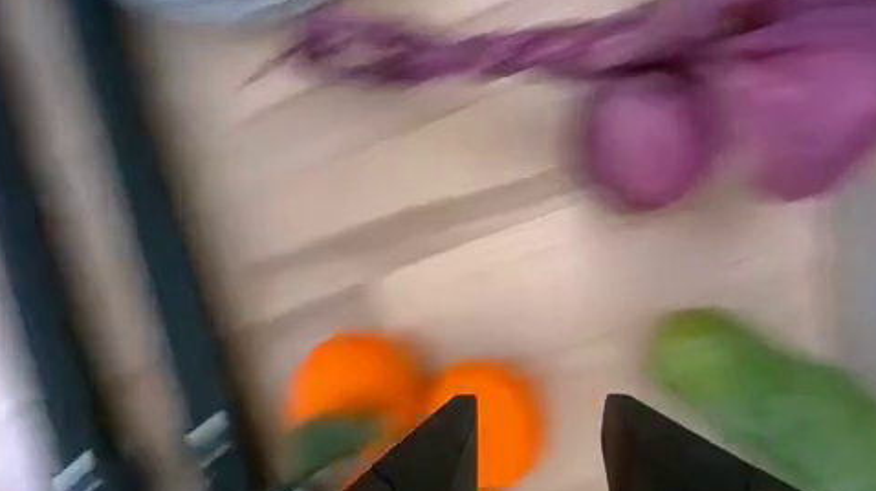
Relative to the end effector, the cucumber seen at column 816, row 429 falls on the right.
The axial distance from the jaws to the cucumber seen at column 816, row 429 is 56 mm.
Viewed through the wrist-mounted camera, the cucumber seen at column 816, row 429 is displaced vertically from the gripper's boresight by 33 mm down.
